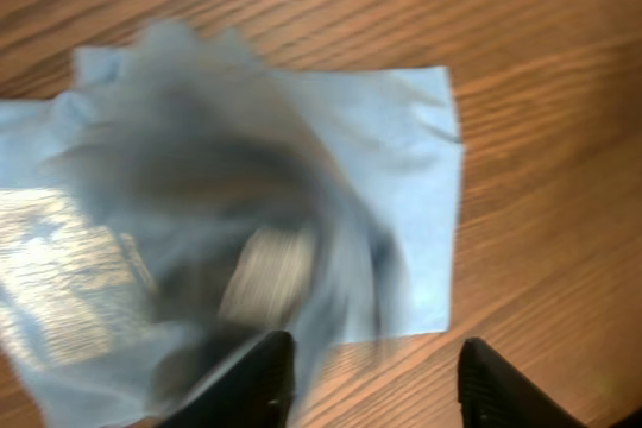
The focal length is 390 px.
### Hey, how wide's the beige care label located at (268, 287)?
My estimate is 1.8 inches.

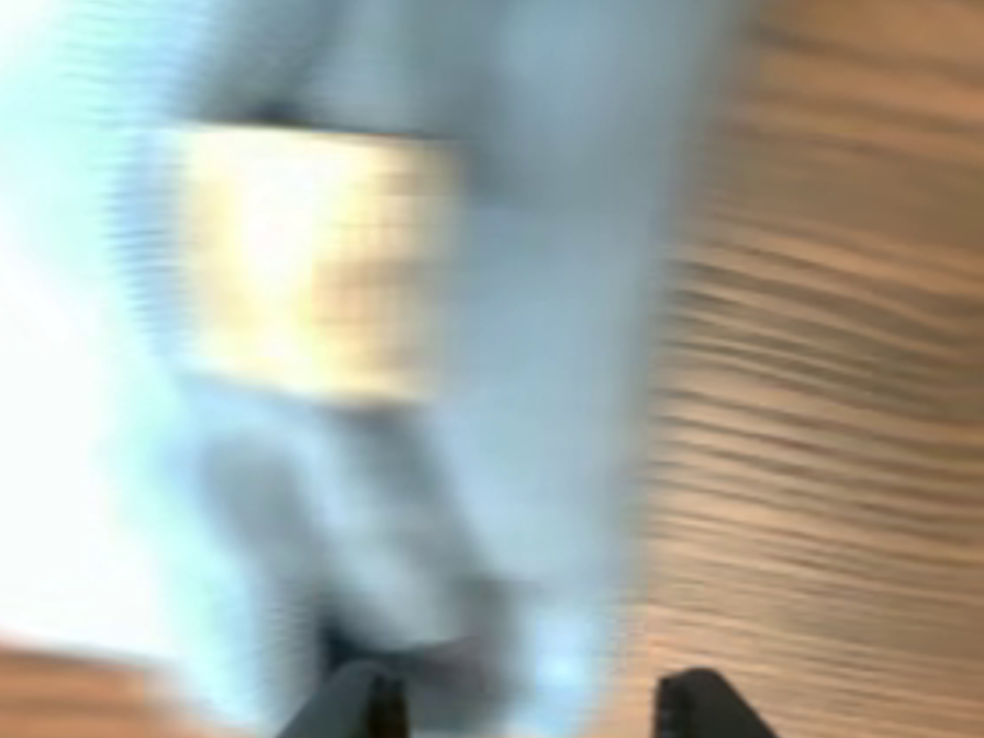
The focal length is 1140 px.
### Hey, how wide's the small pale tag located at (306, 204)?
My estimate is 1.4 inches.

